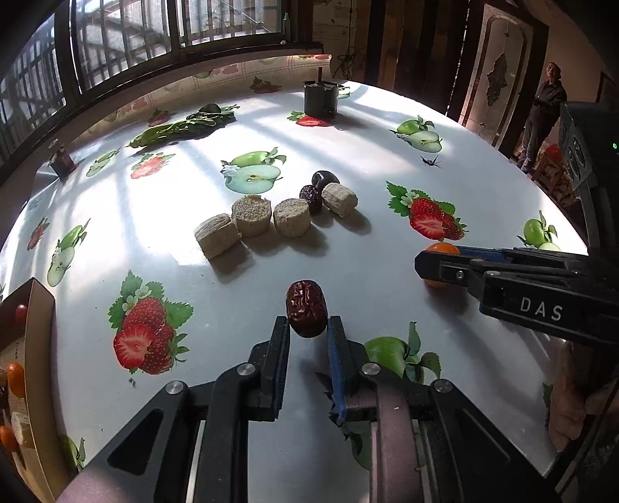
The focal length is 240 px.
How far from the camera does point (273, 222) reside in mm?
185

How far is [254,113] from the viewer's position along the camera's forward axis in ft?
1.192

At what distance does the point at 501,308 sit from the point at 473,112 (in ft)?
8.545

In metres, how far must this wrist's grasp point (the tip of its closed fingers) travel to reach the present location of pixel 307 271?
0.047

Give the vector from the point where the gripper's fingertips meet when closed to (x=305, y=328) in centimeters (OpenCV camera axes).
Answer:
(-0.2, 0.0, -1.2)

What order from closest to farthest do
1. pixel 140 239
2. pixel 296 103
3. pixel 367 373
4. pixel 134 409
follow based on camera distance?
pixel 367 373 → pixel 134 409 → pixel 140 239 → pixel 296 103

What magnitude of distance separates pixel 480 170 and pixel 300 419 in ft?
1.178

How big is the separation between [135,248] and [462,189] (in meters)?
0.363

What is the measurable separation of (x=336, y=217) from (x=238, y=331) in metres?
0.122

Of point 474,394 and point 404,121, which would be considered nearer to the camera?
point 474,394

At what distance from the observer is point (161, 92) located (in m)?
0.389

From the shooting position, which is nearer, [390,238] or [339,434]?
[339,434]

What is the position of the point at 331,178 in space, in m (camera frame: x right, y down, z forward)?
(0.021, -0.075, 0.206)

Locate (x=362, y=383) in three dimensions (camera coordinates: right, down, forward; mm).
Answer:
(19, 43, 74)

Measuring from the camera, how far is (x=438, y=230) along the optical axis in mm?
195

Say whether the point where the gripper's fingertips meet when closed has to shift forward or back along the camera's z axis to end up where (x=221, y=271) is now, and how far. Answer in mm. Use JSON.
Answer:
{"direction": "forward", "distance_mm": 36}

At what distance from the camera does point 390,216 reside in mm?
204

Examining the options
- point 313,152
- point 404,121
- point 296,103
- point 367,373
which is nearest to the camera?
point 367,373

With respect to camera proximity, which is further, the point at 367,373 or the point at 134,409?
the point at 134,409

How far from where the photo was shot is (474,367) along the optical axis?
123 millimetres

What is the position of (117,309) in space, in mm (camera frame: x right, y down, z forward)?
(-153, 39, 142)

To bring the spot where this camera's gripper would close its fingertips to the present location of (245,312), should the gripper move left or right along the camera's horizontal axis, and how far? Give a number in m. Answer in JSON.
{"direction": "left", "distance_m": 0.041}

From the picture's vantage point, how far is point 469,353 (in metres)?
0.130

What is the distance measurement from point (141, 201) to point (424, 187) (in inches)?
12.66

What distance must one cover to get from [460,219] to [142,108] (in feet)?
2.243

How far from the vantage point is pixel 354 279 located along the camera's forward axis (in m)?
0.165

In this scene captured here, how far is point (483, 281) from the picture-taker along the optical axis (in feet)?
0.266
